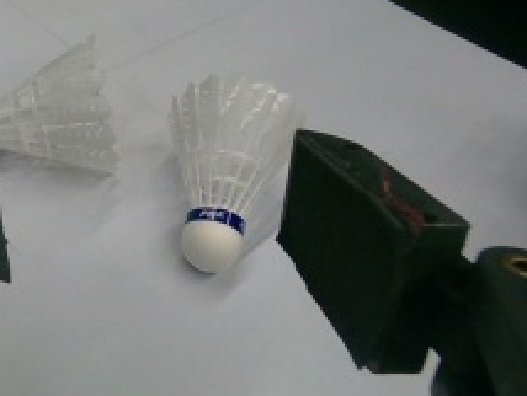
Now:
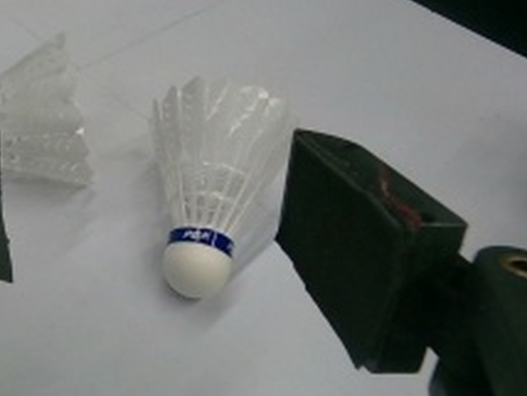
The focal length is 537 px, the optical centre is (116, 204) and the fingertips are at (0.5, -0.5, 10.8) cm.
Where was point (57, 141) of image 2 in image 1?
[88, 130]
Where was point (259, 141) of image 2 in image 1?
[269, 132]
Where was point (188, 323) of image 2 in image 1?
[204, 295]
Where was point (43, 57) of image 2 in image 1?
[76, 56]
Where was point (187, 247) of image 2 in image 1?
[203, 225]
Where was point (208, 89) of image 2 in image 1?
[222, 86]
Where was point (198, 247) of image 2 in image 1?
[213, 224]
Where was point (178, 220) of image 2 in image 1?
[195, 202]
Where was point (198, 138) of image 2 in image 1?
[213, 129]
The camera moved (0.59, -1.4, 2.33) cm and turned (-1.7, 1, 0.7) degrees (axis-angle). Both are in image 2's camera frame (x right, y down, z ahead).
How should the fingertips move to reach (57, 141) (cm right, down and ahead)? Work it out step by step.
In image 1: (88, 130)
Lens distortion: small
Without the rotation = (88, 130) rotated by (1.7, -1, -0.7) degrees = (77, 114)
Parallax in y = 114 - 141 = -27 px
Pixels from centre = 114 - 204 = -90 px
Depth = (focal length * move down - pixels from centre * move ahead) / parallax = (537 * (-1.4) - (-90) * 2.33) / (-27) = (-751.8 - (-209.7)) / (-27) = -542.1 / (-27) = 20.1 cm
Right of the camera = (x - centre x) * depth / focal length = (57 - 116) * 20.1 / 537 = -2.2 cm
Down from the camera = (y - centre y) * depth / focal length = (141 - 204) * 20.1 / 537 = -2.4 cm
Offset = (right, down, depth) - fingertips = (-2.2, -2.4, 20.1) - (0.5, -0.5, 10.8) = (-2.7, -1.9, 9.3) cm
Would closing now pinch that exact spot? no
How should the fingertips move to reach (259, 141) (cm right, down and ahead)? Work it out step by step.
In image 1: (269, 132)
Lens distortion: small
Without the rotation = (269, 132) rotated by (1.7, -1, -0.7) degrees = (259, 114)
Parallax in y = 114 - 141 = -27 px
Pixels from centre = 114 - 204 = -90 px
Depth = (focal length * move down - pixels from centre * move ahead) / parallax = (537 * (-1.4) - (-90) * 2.33) / (-27) = (-751.8 - (-209.7)) / (-27) = -542.1 / (-27) = 20.1 cm
Right of the camera = (x - centre x) * depth / focal length = (259 - 116) * 20.1 / 537 = 5.4 cm
Down from the camera = (y - centre y) * depth / focal length = (141 - 204) * 20.1 / 537 = -2.4 cm
Offset = (right, down, depth) - fingertips = (5.4, -2.4, 20.1) - (0.5, -0.5, 10.8) = (4.9, -1.9, 9.3) cm
Would closing now pinch that exact spot? no
